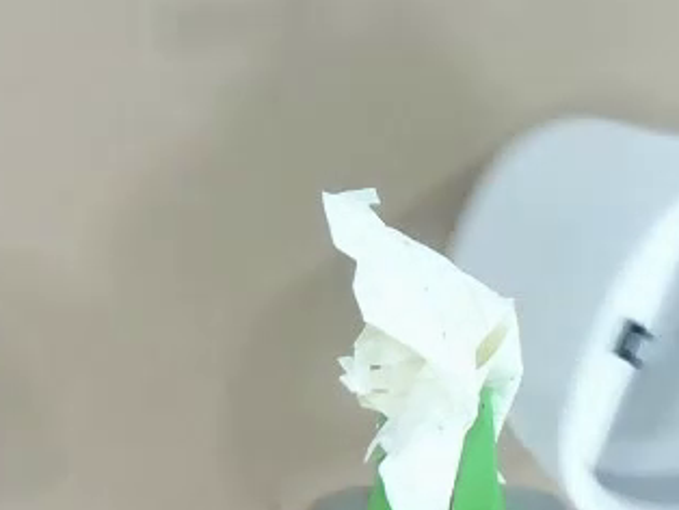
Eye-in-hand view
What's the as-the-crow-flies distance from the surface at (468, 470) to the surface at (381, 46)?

0.223 m

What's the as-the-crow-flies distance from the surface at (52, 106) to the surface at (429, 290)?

0.223 m

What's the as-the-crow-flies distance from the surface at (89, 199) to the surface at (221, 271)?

0.063 m

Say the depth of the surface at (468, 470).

0.121 m

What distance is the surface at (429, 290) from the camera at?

0.131 m

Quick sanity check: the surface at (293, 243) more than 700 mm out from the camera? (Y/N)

N

